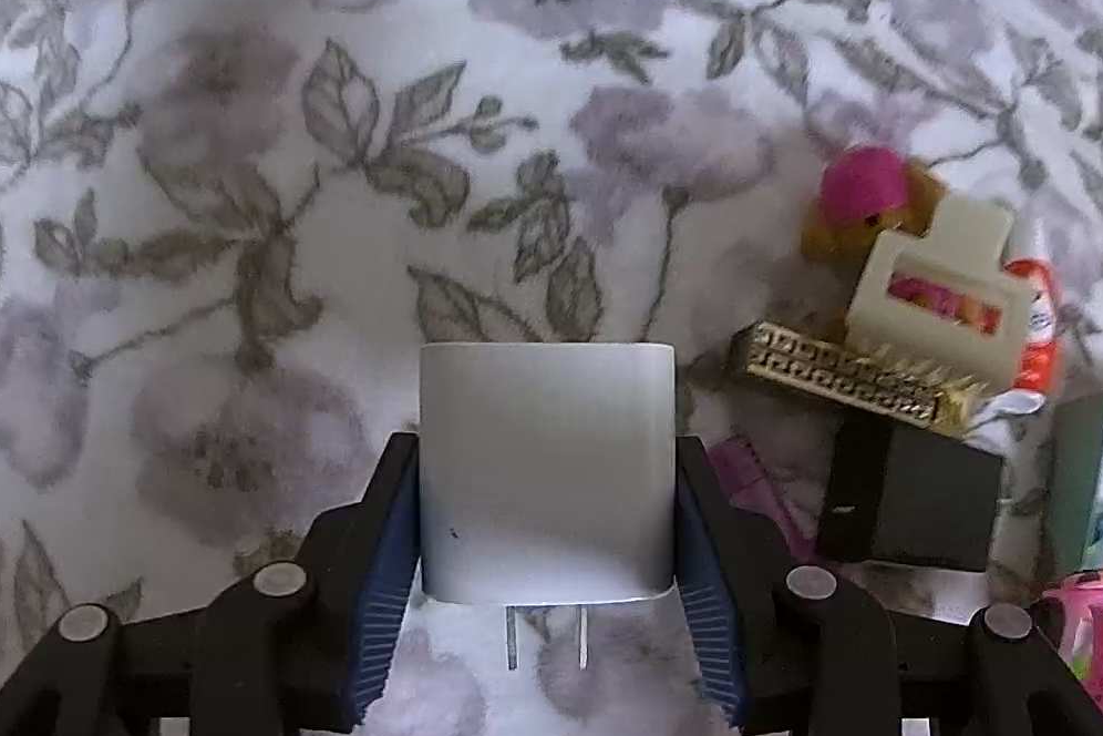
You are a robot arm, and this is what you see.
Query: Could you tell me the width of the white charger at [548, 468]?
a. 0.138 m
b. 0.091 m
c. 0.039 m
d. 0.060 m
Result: c. 0.039 m
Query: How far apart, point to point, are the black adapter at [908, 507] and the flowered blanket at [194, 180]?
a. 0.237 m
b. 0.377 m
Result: a. 0.237 m
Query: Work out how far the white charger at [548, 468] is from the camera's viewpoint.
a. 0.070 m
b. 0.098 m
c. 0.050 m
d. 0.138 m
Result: b. 0.098 m
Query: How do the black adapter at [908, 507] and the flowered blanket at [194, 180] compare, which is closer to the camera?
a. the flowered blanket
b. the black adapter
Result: b. the black adapter
